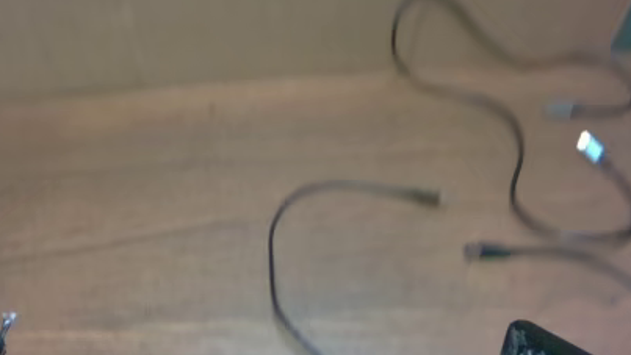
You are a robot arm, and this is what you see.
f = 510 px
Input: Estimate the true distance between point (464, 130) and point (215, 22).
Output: 34.7 cm
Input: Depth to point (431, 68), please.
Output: 74.1 cm
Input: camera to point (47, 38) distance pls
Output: 64.4 cm
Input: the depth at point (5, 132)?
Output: 64.9 cm
